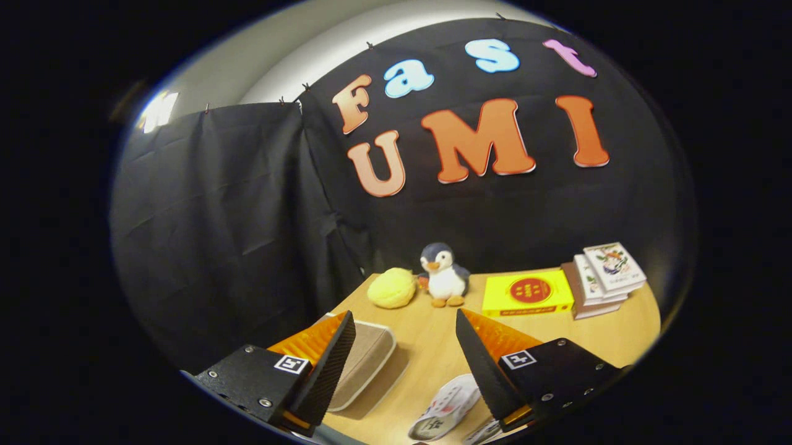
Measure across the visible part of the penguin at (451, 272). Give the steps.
True size ≈ 12.5 cm
Edges: (428, 279), (466, 269)
Size in pixels = √((466 − 428)² + (279 − 269)²) = 39 px
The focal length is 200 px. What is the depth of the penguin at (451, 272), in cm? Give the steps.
Distance from the camera = focal length × true size ÷ size in pixels = 200 × 12.5 ÷ 39 = 64.1 cm
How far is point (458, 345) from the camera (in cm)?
42.1
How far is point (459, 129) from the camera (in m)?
0.641
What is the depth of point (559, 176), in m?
0.525
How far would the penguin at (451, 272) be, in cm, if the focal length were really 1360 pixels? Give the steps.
Distance from the camera = focal length × true size ÷ size in pixels = 1360 × 12.5 ÷ 39 = 435.9 cm
